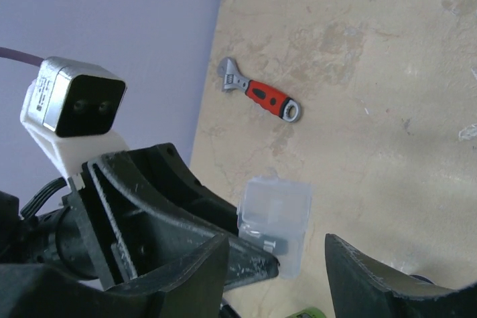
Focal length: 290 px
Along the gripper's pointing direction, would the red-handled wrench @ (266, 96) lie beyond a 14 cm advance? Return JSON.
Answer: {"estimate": true}
